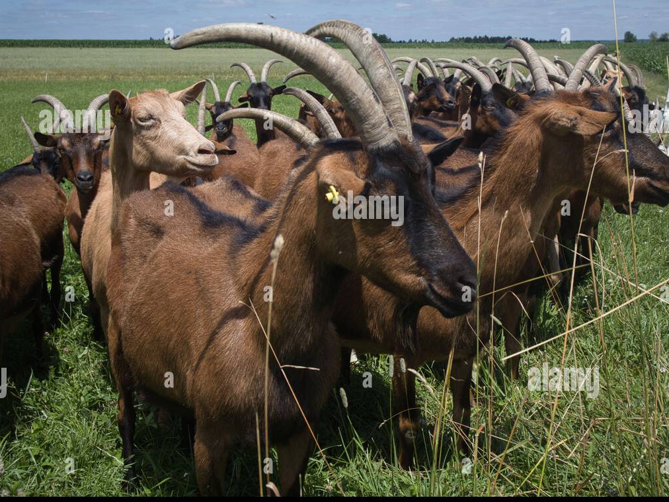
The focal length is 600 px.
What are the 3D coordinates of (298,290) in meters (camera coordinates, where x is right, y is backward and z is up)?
(-0.15, -2.53, -0.17)

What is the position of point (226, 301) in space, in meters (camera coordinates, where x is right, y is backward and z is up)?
(-0.49, -2.78, -0.23)

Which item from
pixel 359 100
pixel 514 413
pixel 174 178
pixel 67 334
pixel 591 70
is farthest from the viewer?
pixel 591 70

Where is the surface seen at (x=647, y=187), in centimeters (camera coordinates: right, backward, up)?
(230, -425, 47)

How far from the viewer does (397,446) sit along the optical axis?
4.10 meters

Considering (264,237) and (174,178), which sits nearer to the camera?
(264,237)

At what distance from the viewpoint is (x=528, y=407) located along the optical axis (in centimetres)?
383

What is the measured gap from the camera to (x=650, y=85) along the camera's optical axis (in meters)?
34.0

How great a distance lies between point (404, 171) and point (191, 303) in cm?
129

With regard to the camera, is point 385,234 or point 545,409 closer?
point 385,234

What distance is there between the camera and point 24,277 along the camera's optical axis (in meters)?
5.19

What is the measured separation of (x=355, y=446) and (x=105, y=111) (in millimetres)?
4457

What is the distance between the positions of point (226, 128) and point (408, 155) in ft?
23.1

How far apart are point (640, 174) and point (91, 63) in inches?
2532

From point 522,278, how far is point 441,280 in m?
2.04

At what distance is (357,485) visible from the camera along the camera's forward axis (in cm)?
346

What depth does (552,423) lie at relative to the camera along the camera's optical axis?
8.45ft

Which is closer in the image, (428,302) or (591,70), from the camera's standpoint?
(428,302)

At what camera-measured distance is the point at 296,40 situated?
2282 millimetres

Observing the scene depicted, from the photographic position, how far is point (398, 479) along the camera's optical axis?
3.38m

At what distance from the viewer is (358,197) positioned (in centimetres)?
230

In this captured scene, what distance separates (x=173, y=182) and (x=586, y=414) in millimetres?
2995

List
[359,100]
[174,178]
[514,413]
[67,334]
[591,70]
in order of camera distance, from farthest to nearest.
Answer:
[591,70]
[67,334]
[174,178]
[514,413]
[359,100]
